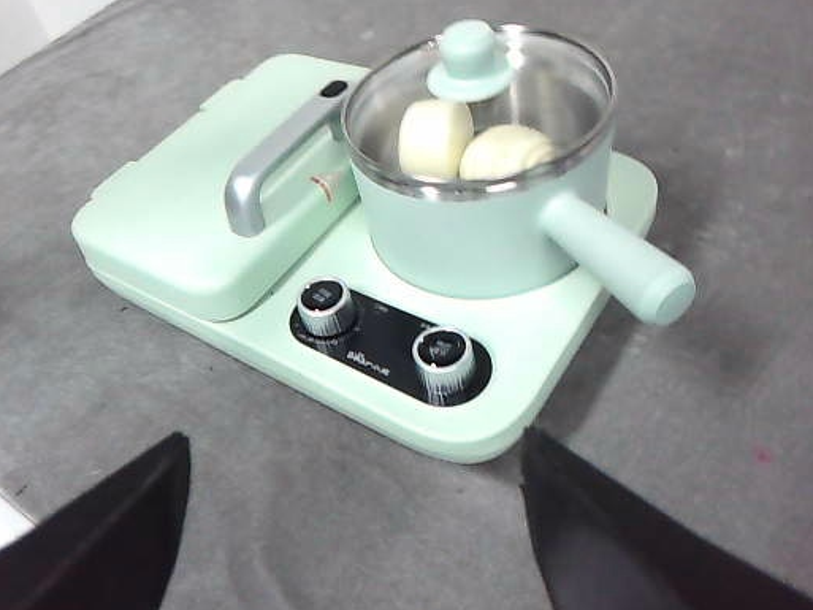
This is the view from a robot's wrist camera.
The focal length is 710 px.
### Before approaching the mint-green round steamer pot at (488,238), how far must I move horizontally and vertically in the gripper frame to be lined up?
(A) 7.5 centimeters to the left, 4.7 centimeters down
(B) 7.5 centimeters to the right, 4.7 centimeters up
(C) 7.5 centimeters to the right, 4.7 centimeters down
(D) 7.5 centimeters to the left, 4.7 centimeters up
(C) 7.5 centimeters to the right, 4.7 centimeters down

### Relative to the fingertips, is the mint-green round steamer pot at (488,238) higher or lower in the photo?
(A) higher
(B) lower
(A) higher

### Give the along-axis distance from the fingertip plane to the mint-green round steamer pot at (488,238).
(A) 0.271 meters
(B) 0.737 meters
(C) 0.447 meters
(A) 0.271 meters

